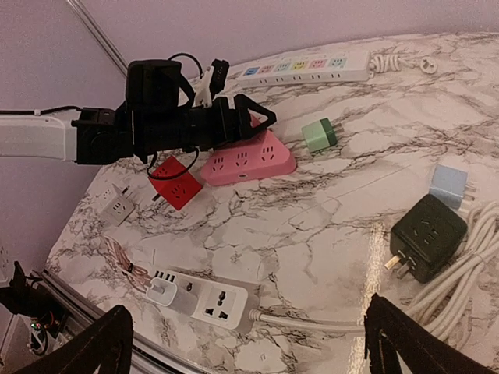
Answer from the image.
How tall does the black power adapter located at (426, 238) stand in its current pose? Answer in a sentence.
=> I'd say 5.8 cm.
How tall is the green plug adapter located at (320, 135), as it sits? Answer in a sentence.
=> Its top is 2.8 cm up.
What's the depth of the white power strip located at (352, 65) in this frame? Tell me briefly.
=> 43.9 cm or so.
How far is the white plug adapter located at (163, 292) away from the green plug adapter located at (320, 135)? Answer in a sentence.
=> My estimate is 29.1 cm.
